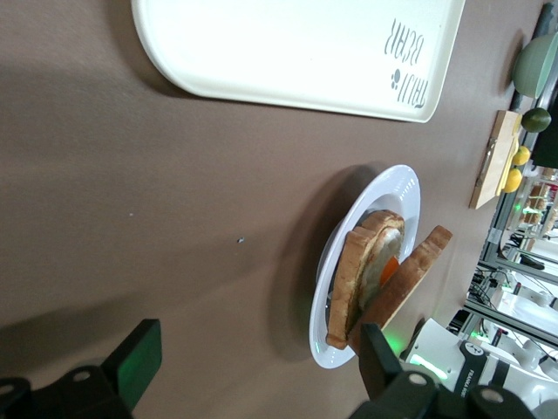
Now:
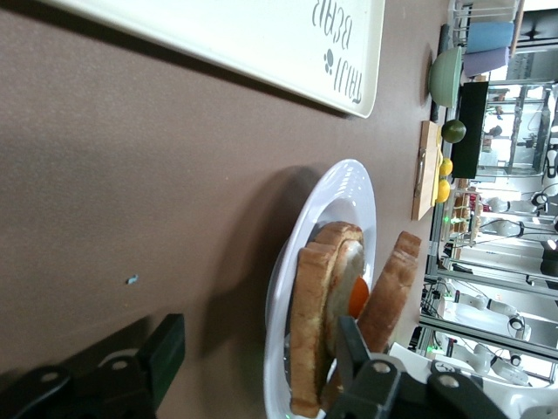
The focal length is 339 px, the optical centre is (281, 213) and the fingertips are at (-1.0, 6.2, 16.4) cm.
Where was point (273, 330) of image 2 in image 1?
[321, 284]
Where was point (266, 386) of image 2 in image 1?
[311, 323]
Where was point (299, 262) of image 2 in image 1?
[346, 241]
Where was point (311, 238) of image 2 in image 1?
[359, 223]
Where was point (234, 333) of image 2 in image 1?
[294, 282]
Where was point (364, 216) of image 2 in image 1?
[408, 208]
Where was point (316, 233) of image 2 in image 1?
[364, 219]
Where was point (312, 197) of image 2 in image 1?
[362, 197]
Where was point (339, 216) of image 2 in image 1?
[387, 206]
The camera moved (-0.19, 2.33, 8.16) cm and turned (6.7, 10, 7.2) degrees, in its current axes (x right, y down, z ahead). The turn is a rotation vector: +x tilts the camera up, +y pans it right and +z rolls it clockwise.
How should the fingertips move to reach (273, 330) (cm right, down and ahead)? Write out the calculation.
In image 1: (321, 284)
Lens distortion: small
Without the rotation = (321, 284) rotated by (-6.7, -10, -7.2) degrees = (273, 324)
Disparity in y = 324 - 330 = -6 px, too small to triangulate
Depth by eye ≈ 18.4 cm
Right of the camera = (x - centre x) · depth / focal length = (273 - 281) · 18.4 / 339 = -0.4 cm
Down from the camera = (y - centre y) · depth / focal length = (330 - 213) · 18.4 / 339 = 6.4 cm
From the fingertips = (right, down, depth) - fingertips = (-0.4, 6.4, 18.4) - (-1.0, 6.2, 16.4) = (0.6, 0.2, 2.0) cm
Between the fingers? no
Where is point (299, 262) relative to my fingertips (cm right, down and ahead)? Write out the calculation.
In image 1: (346, 241)
Lens distortion: small
Without the rotation = (346, 241) rotated by (-6.7, -10, -7.2) degrees = (292, 276)
Disparity in y = 276 - 262 = 14 px
Pixels from centre = 276 - 213 = 63 px
Depth = (focal length · move down - pixels from centre · move ahead) / disparity = (339 · 2.33 - 63 · 8.16) / 14 = (789.87 - 514.08) / 14 = 275.79 / 14 = 19.7 cm
Right of the camera = (x - centre x) · depth / focal length = (299 - 281) · 19.7 / 339 = 1.0 cm
Down from the camera = (y - centre y) · depth / focal length = (262 - 213) · 19.7 / 339 = 2.8 cm
From the fingertips = (right, down, depth) - fingertips = (1.0, 2.8, 19.7) - (-1.0, 6.2, 16.4) = (2.0, -3.4, 3.3) cm
Between the fingers? no
